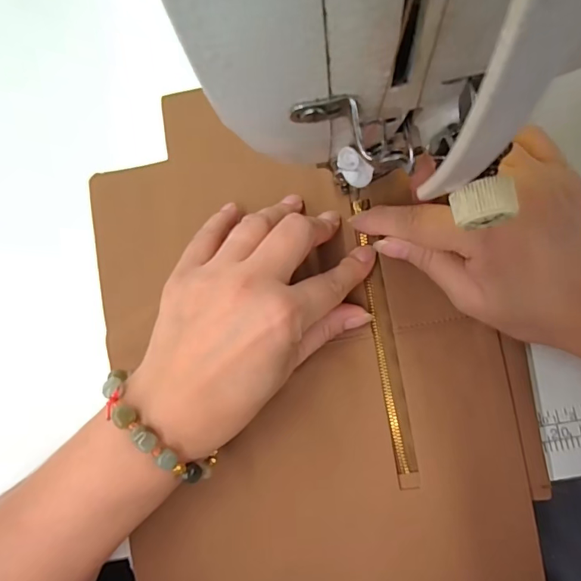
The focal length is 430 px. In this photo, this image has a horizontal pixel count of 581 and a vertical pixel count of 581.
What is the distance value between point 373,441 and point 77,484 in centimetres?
15.7

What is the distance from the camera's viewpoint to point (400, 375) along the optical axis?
0.812 ft

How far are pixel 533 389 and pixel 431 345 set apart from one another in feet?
0.214

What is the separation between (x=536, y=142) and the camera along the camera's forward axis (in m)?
0.220

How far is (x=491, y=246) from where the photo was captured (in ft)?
0.632

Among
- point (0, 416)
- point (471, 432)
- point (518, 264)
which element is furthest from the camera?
point (0, 416)

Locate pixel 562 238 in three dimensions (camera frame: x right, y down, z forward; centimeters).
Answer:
(12.8, -2.4, 19.5)

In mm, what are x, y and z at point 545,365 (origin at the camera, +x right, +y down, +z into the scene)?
(152, 45, 243)

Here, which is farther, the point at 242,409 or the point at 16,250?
the point at 16,250

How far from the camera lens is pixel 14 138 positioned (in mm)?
443

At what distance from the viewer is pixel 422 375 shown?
24.4 centimetres

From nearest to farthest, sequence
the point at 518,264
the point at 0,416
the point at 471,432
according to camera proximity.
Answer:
the point at 518,264, the point at 471,432, the point at 0,416

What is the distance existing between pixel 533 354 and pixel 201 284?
0.643ft

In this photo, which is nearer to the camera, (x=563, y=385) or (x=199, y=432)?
(x=199, y=432)

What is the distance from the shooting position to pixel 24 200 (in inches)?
17.76

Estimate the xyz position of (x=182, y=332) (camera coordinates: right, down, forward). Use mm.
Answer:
(-53, 21, 213)

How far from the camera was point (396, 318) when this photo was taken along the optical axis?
25.3 centimetres

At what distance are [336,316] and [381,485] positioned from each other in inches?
4.01

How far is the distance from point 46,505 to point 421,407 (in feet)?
0.656

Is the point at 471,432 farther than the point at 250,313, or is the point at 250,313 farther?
the point at 471,432

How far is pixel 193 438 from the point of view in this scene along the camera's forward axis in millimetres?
206

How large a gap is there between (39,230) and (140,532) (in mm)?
337

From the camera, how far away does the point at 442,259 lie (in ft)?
0.742
